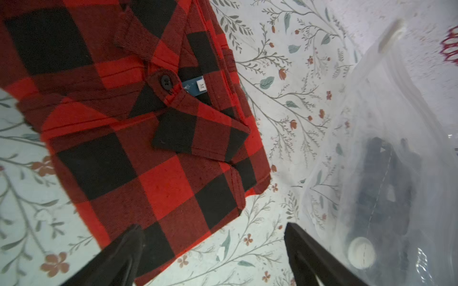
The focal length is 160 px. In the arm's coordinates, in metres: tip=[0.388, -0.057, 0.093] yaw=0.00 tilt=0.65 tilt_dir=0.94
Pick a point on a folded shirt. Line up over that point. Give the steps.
Folded shirt: at (138, 138)
Spot straight below the gripper: (191, 202)
Error right in the picture ≈ -0.045 m
Error up in the picture ≈ 0.055 m
Picture right, in the arm's axes = (cos(yaw), sin(yaw)) = (cos(0.00), sin(0.00)) = (1.000, 0.000)
Picture up, in the arm's axes = (-sin(yaw), cos(yaw)) = (0.000, 1.000)
Move = error right × picture right + error up × picture up = -0.045 × (1.000, 0.000) + 0.055 × (0.000, 1.000) = (-0.045, 0.055) m
Goal = tip + move = (0.388, -0.057) + (-0.045, 0.055) = (0.343, -0.002) m
Distance to move = √((-0.045)² + 0.055²) = 0.071 m
Lined up already (within 0.02 m)? 0.071 ≥ 0.02, so no
